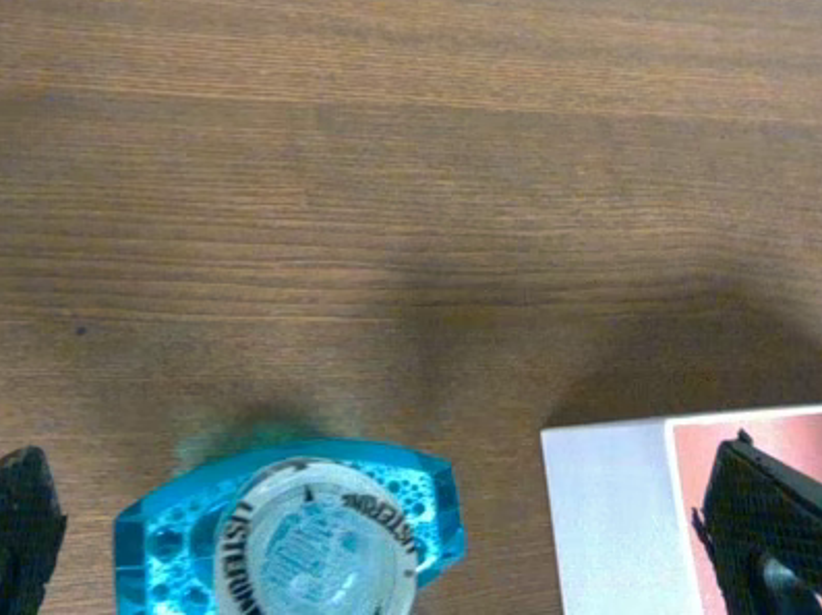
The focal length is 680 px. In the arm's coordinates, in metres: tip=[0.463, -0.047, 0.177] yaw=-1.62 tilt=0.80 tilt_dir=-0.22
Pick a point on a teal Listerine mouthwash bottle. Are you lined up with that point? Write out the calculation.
Teal Listerine mouthwash bottle: at (286, 537)
Going straight down, the gripper lands at: (366, 480)
Gap right in the picture ≈ -0.013 m
Gap up in the picture ≈ -0.009 m
Picture right, in the arm's axes = (cos(yaw), sin(yaw)) = (cos(-1.62), sin(-1.62)) = (-0.049, -0.999)
Picture up, in the arm's axes = (-sin(yaw), cos(yaw)) = (0.999, -0.049)
Move = gap right · picture right + gap up · picture up = -0.013 · (-0.049, -0.999) + (-0.009) · (0.999, -0.049) = (-0.008, 0.013) m
Target = tip + move = (0.463, -0.047) + (-0.008, 0.013) = (0.455, -0.034) m
Distance to move = √((-0.008)² + 0.013²) = 0.015 m
Lined up (within 0.02 m)? 0.015 < 0.02, so yes
